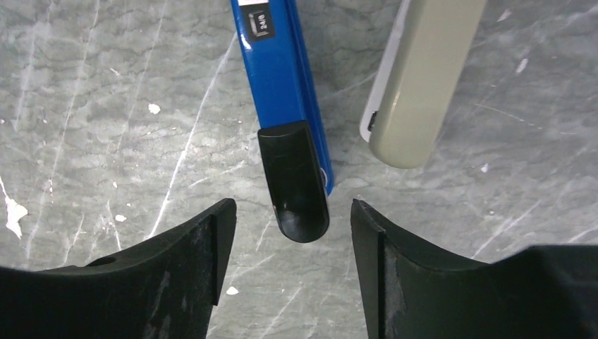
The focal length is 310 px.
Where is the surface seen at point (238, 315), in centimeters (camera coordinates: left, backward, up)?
(5.9, -27.2, -13.2)

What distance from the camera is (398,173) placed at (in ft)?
0.693

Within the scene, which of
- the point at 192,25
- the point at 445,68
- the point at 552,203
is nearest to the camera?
the point at 445,68

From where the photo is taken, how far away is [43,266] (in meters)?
0.255

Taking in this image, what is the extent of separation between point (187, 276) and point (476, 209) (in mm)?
206

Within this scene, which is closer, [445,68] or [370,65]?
[445,68]

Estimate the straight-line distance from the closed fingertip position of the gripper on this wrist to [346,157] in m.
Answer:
0.072

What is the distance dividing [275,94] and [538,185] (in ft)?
0.644

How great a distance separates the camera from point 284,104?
0.476 ft

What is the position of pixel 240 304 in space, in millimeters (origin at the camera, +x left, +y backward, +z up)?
(56, -267, -119)

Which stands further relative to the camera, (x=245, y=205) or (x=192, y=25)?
(x=245, y=205)

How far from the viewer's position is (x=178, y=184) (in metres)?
0.219

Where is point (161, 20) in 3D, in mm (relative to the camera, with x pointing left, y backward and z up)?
(82, -175, 85)

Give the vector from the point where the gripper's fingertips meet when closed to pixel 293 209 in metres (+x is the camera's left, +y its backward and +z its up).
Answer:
(0.000, -0.005, -0.002)

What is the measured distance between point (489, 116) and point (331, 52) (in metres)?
0.109

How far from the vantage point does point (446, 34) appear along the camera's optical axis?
134 millimetres

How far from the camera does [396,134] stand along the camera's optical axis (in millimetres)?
144

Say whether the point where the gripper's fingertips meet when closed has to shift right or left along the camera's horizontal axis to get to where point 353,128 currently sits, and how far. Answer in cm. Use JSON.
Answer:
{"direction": "right", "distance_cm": 3.8}

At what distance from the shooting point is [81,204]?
228 millimetres

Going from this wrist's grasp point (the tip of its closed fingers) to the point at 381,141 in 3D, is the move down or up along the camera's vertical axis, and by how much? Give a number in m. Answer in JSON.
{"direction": "up", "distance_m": 0.031}

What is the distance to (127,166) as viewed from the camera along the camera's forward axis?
21.4 cm

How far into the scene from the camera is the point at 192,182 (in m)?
0.218

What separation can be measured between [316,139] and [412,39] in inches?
2.53

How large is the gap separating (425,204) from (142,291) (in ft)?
0.648

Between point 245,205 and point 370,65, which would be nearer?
point 370,65

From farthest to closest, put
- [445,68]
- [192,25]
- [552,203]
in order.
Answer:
[552,203]
[192,25]
[445,68]

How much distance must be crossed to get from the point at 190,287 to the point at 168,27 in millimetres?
150
